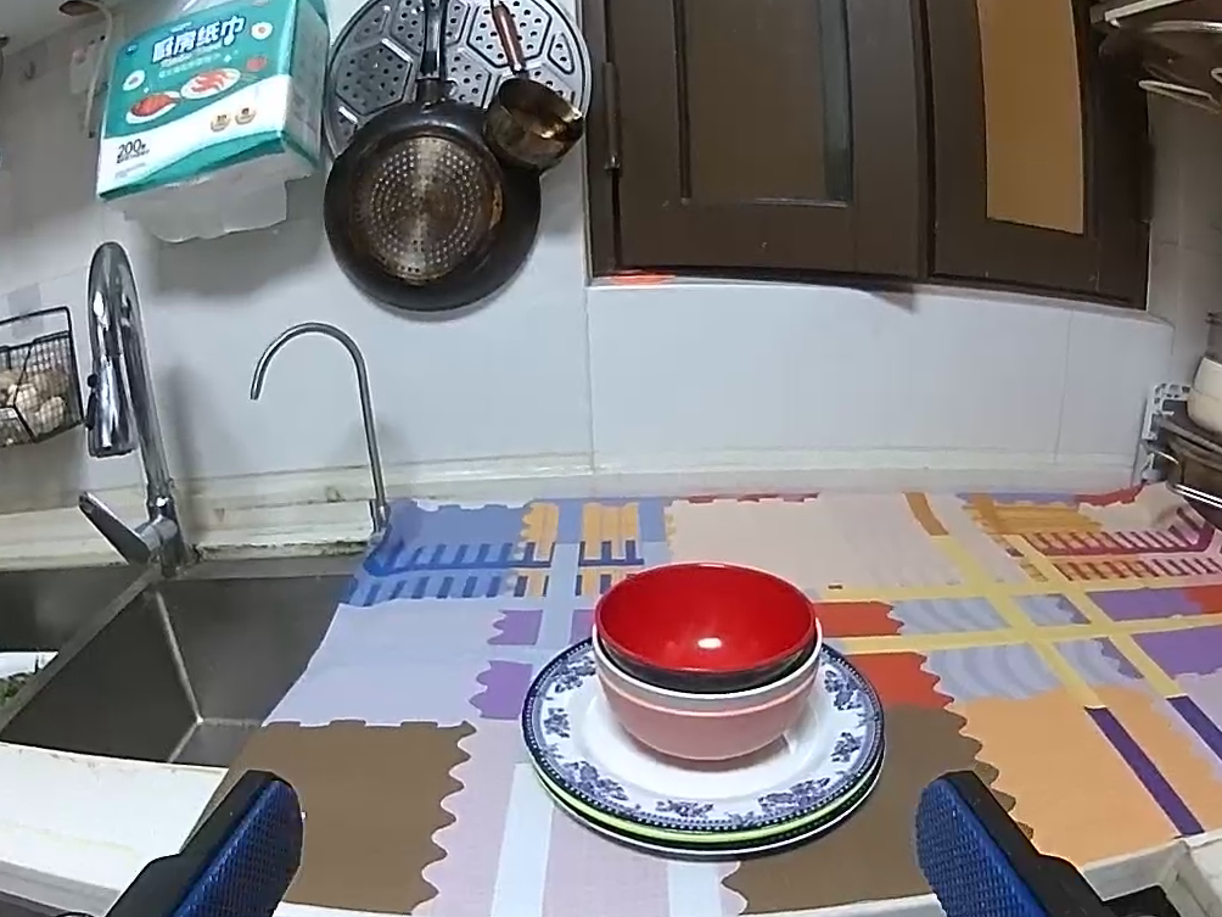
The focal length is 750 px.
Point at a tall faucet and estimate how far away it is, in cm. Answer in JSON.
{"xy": [127, 425], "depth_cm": 49.5}
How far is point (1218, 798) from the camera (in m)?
0.328
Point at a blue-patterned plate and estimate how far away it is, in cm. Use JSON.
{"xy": [587, 755], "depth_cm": 39.8}
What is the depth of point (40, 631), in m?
0.794
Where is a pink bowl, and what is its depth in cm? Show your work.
Location: (667, 727)
Opposite edges: (618, 720), (805, 710)
Apparent size = sqrt((805 - 618)^2 + (720 - 710)^2) = 187 px
Real size: about 9.7 cm
Depth = focal length * real size / apparent size = 750 * 9.7 / 187 = 38.9 cm
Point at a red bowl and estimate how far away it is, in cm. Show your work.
Location: (694, 622)
Opposite edges: (595, 626), (814, 626)
Apparent size = 814 - 595 = 219 px
Real size: about 11.6 cm
Depth = focal length * real size / apparent size = 750 * 11.6 / 219 = 39.7 cm
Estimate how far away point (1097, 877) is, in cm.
30.7
